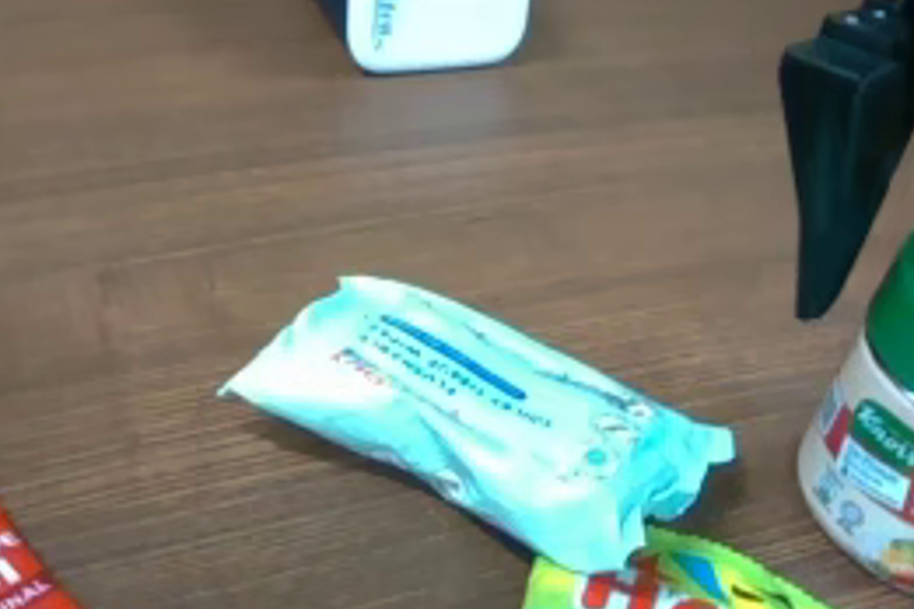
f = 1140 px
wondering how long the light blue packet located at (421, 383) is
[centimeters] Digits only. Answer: 12.2
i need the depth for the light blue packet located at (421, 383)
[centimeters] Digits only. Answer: 32.2
